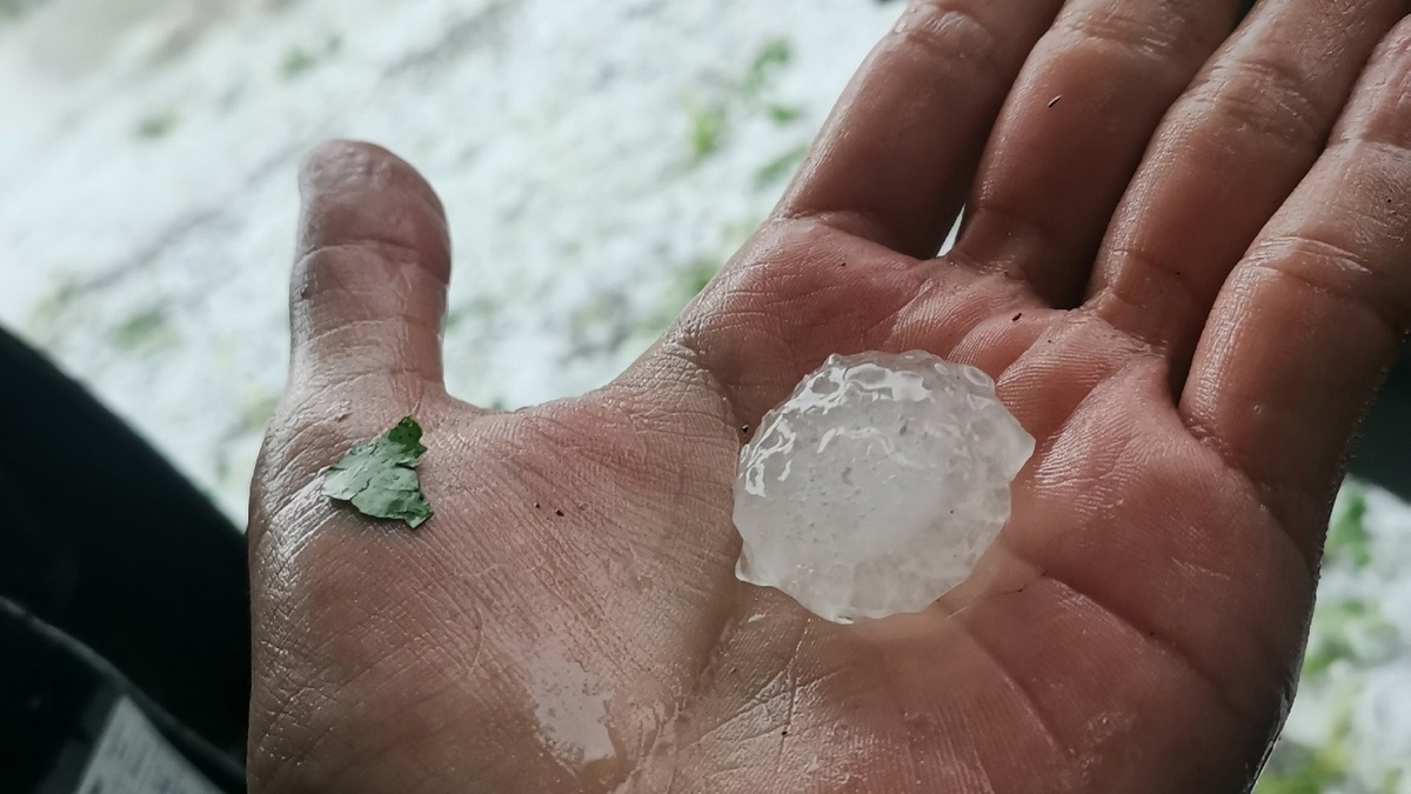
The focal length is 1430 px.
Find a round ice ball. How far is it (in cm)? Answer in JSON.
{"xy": [876, 485], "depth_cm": 19.0}
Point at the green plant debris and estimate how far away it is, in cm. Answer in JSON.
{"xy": [382, 475], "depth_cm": 20.0}
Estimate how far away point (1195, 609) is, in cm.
17.7
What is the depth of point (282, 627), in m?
0.19
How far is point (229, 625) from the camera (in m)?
0.26
